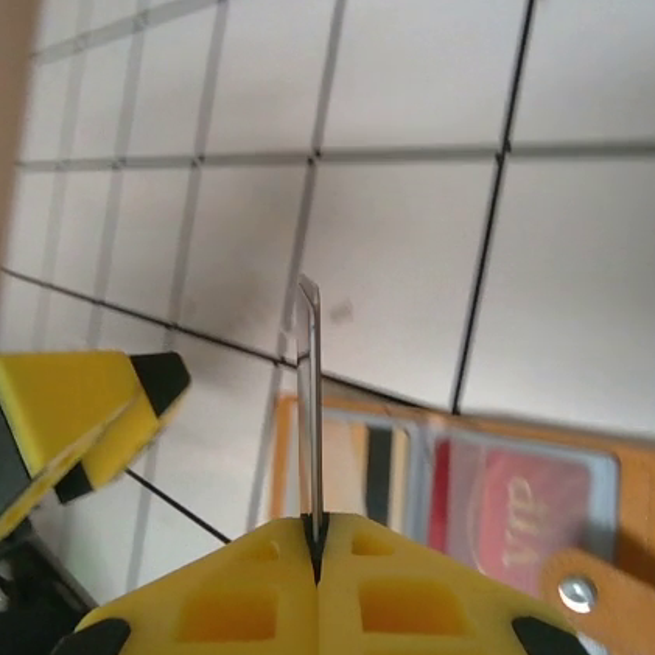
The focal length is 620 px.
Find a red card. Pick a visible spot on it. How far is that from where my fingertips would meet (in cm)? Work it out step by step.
Where the fingertips would meet: pixel (318, 553), depth ~ 9.3 cm
Red card: pixel (534, 495), depth ~ 19.8 cm
Ahead = object depth - fingertip depth = 19.8 - 9.3 = 10.5 cm
Right of the fingertips ~ 7.2 cm
Down from the fingertips ~ 2.0 cm
Straight-line distance = sqrt(ahead**2 + right**2 + down**2) = sqrt(10.5**2 + 7.2**2 + 2.0**2) = 12.9 cm
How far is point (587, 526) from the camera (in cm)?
18.8
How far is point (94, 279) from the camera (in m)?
0.453
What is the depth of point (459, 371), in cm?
23.1
